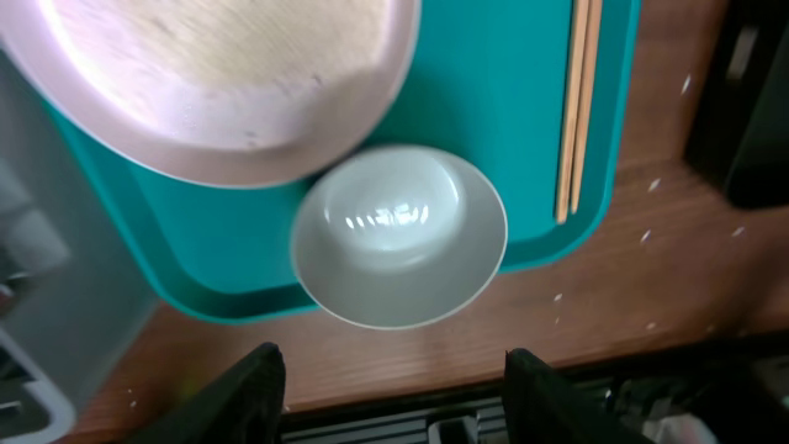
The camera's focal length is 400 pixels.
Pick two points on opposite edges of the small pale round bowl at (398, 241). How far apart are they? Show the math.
Physical size ≈ 12.2 cm
Edges: (292, 237), (506, 237)
Size in pixels = 506 - 292 = 214 px
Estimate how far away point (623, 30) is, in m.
0.214
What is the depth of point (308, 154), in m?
0.227
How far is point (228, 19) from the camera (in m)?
0.191
